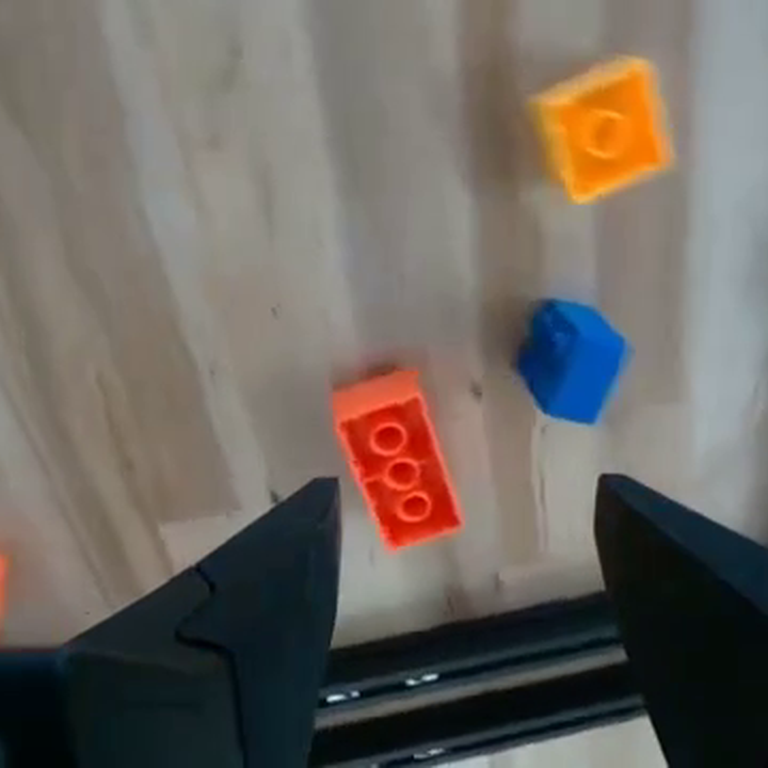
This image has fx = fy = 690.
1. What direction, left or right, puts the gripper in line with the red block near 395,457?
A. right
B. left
B
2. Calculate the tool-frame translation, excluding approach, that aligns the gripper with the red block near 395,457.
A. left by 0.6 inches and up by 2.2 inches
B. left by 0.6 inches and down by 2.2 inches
B
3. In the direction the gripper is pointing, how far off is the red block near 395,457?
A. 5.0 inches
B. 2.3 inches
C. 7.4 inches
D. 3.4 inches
A
